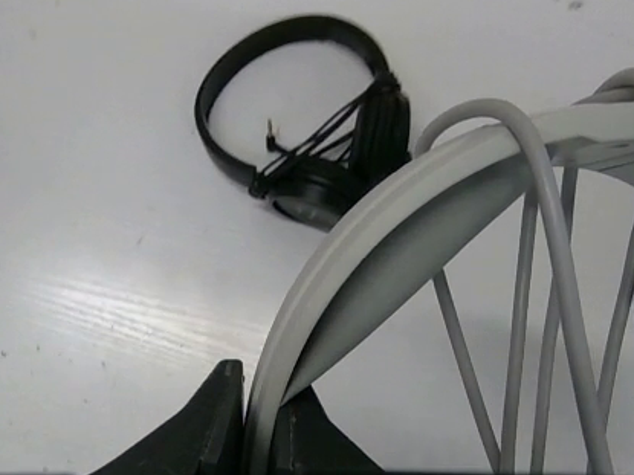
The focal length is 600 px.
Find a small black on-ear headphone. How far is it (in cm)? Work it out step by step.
Location: (320, 177)
Endpoints: (233, 179), (381, 51)
Span in pixels = sqrt((381 - 233)^2 + (179 - 51)^2) = 196 px
Actual span ≈ 14.3 cm
Distance from the camera = focal length * actual span / span in pixels = 600 * 14.3 / 196 = 43.8 cm
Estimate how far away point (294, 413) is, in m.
0.11
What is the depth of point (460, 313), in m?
0.45
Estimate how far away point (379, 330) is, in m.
0.45
